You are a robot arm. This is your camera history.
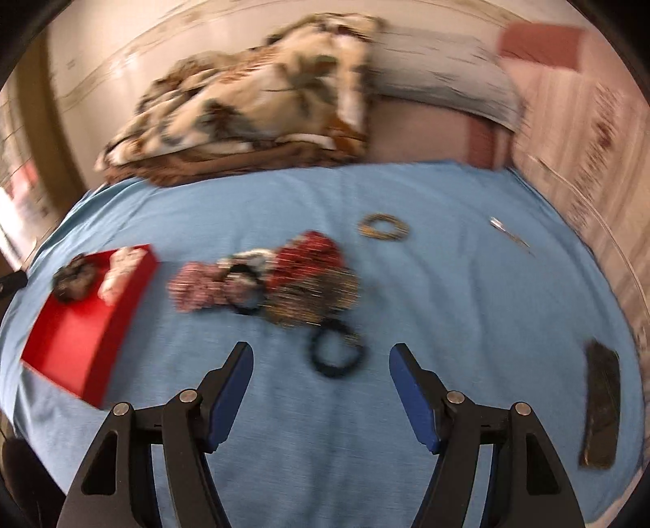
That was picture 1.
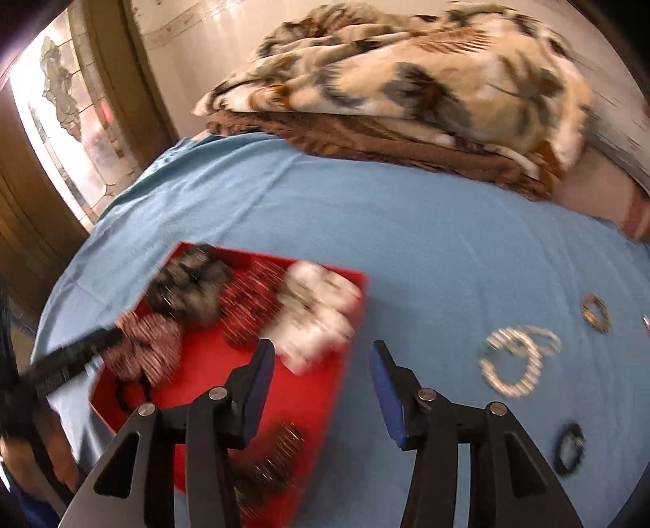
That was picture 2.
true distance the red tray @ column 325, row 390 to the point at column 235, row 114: 63.7 cm
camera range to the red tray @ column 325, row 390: 19.4 cm
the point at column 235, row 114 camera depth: 50.4 cm
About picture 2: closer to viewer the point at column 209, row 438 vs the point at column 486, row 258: the point at column 209, row 438
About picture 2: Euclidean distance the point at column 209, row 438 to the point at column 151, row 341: 20.2 cm
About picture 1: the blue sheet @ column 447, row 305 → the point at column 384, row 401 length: 12.3 cm
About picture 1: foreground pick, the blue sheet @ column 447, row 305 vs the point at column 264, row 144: the blue sheet @ column 447, row 305
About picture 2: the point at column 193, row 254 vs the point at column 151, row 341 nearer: the point at column 151, row 341
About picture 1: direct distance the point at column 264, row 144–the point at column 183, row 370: 45.5 cm
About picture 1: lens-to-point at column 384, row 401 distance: 18.4 cm
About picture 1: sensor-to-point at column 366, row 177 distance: 43.9 cm
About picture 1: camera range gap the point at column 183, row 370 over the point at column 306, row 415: 2.9 cm
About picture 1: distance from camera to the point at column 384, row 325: 23.4 cm
